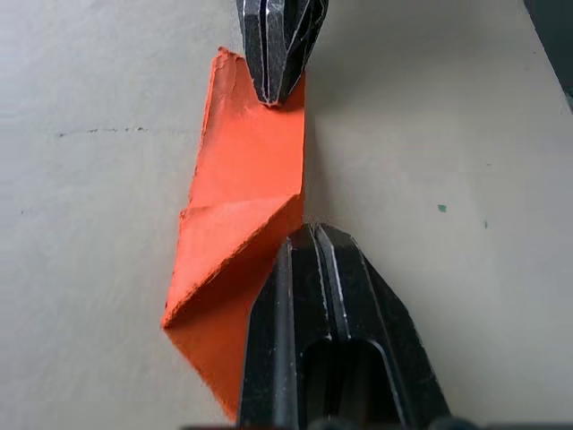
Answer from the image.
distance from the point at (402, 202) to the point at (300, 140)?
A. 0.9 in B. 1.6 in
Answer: B. 1.6 in
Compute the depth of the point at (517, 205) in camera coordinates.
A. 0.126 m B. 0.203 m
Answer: A. 0.126 m
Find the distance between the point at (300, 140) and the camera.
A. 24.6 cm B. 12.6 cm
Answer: B. 12.6 cm
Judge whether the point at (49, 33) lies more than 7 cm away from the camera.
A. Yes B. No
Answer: A. Yes
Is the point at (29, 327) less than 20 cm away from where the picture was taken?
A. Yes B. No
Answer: A. Yes
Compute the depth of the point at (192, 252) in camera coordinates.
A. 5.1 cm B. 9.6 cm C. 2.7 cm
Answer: B. 9.6 cm
